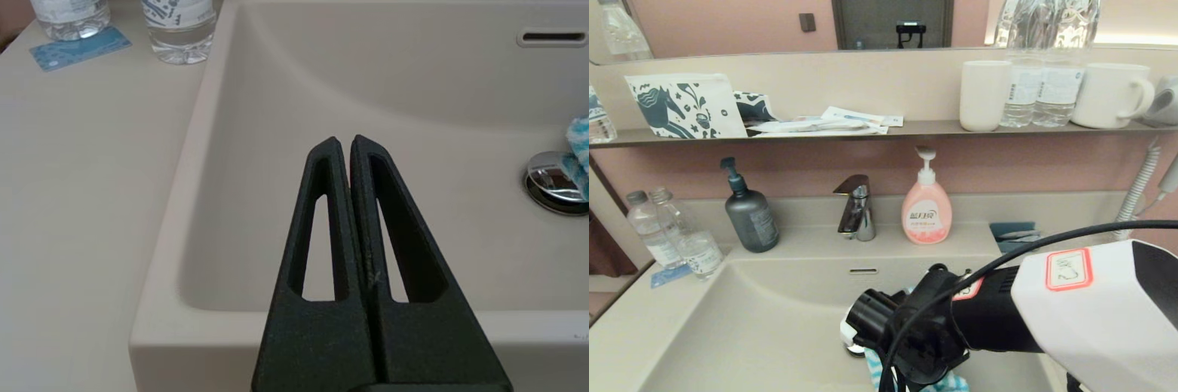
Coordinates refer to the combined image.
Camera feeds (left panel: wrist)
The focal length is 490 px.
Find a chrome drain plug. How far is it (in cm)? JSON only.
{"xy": [546, 172], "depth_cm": 41.5}
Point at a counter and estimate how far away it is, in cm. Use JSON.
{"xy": [7, 200], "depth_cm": 32.1}
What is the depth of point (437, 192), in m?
0.41
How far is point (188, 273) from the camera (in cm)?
21.3
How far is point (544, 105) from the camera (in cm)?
46.5
